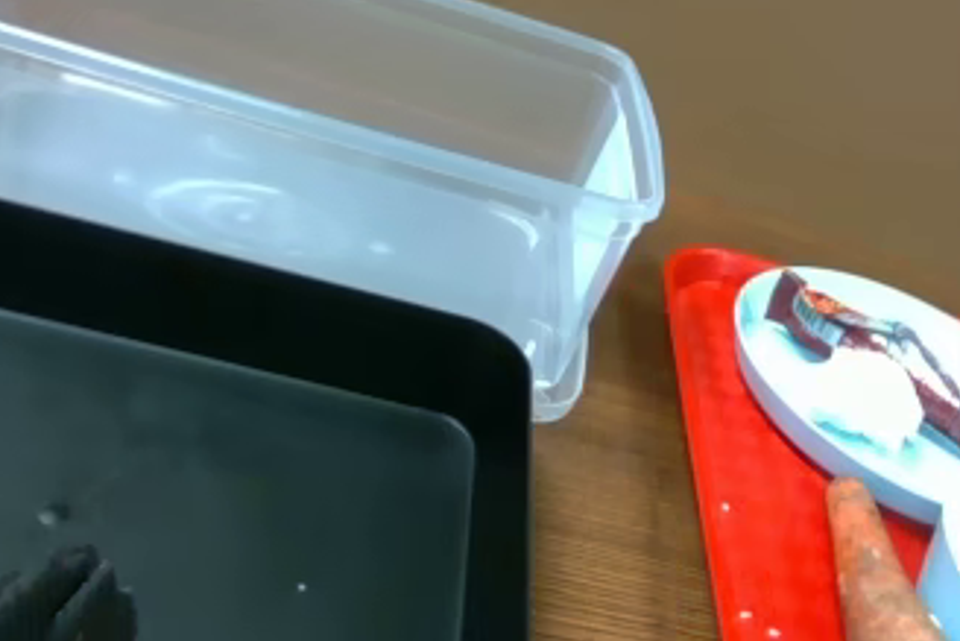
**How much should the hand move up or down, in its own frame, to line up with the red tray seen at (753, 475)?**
18.4 centimetres down

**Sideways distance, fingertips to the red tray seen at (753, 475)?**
7.1 centimetres right

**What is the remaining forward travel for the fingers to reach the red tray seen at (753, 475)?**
24.6 centimetres

